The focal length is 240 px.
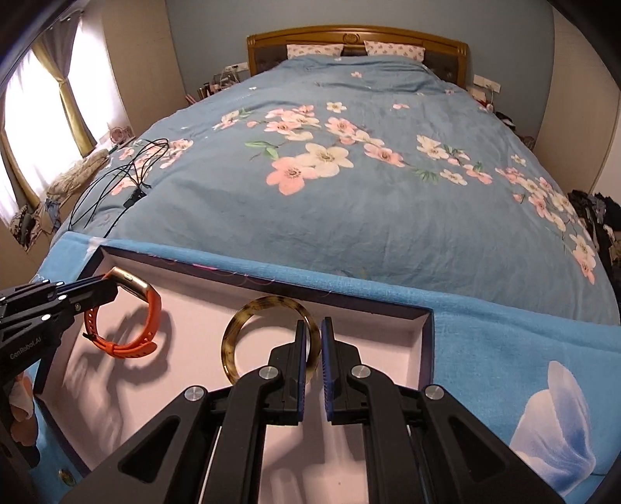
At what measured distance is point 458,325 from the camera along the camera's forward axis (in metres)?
0.130

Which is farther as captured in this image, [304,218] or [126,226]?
[126,226]

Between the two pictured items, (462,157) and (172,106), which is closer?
(462,157)

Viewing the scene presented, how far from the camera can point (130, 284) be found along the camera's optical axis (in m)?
0.141

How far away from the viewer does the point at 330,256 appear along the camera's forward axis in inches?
11.40

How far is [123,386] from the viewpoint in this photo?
0.121m

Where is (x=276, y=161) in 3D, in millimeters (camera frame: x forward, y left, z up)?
(358, 58, 175)

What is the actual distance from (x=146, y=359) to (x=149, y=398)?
30 millimetres

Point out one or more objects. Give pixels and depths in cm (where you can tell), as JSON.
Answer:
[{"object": "bangle", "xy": [233, 341]}, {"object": "watch", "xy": [153, 310], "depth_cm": 13.6}]

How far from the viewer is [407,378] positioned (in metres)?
0.120

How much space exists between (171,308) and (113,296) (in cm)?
5.4

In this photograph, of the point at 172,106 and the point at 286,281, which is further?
the point at 172,106

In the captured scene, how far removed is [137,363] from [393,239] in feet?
0.956

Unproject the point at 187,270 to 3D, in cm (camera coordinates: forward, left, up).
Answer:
(15.2, 8.8, -0.1)

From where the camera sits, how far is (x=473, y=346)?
121mm

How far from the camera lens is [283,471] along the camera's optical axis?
0.093 meters

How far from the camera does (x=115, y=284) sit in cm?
13.2

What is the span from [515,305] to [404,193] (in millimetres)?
229
